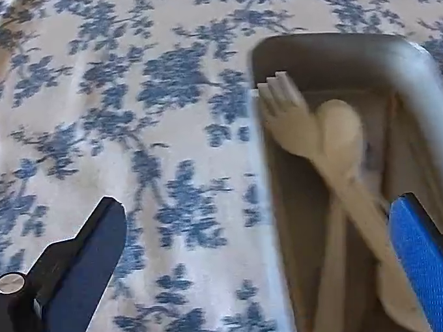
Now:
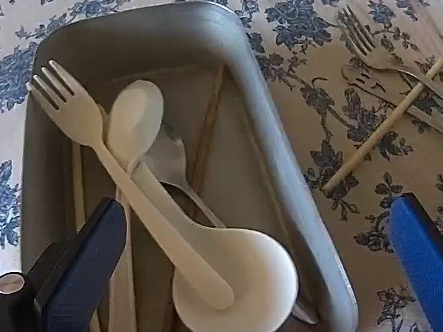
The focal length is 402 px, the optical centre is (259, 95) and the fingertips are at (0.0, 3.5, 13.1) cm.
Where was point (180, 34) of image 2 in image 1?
[369, 61]
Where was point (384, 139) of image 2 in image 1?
out of view
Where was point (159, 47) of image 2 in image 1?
[347, 70]
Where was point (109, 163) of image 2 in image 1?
[328, 175]
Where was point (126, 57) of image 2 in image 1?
[314, 74]
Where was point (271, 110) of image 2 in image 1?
out of view
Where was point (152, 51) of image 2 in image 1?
[340, 73]
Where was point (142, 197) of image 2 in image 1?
[360, 208]
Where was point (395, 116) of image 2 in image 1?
out of view
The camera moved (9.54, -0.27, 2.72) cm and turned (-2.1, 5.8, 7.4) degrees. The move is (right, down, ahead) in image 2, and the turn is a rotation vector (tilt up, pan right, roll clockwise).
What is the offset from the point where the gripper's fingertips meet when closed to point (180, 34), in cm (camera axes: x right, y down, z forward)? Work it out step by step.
In image 1: (369, 61)
Lens distortion: small
Without the rotation = (369, 61) rotated by (2.1, -5.8, -7.4) degrees = (321, 36)
Parallax in x = 321 - 180 = 141 px
Pixels from centre = 321 - 259 = 62 px
Depth = (focal length × move right - pixels from centre × move ahead) / parallax = (402 × 9.54 - 62 × 2.72) / 141 = (3835.08 - 168.64) / 141 = 3666.44 / 141 = 26.0 cm
Right of the camera ≈ -5.2 cm
Down from the camera ≈ -4.1 cm
From the fingertips = (right, down, depth) - fingertips = (-5.2, -4.1, 26.0) - (0.0, 3.5, 13.1) = (-5.2, -7.6, 12.9) cm
Would closing now pinch that exact spot? no
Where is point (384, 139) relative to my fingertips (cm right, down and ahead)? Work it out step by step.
In image 1: out of view, so can't triangulate
Depth by eye ≈ 24.6 cm
Right of the camera ≈ 8.0 cm
Down from the camera ≈ 2.8 cm
From the fingertips = (right, down, depth) - fingertips = (8.0, 2.8, 24.6) - (0.0, 3.5, 13.1) = (8.0, -0.7, 11.5) cm
Would closing now pinch that exact spot? no
